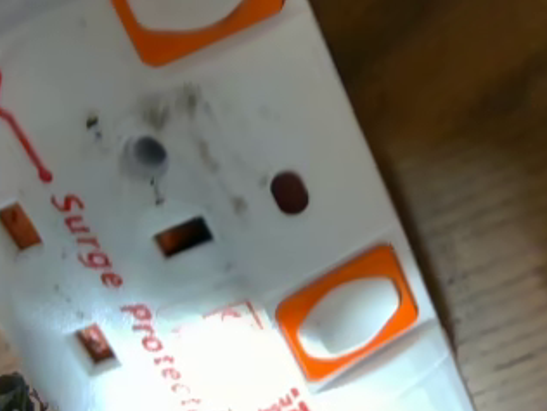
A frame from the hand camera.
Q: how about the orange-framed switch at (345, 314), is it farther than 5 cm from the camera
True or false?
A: true
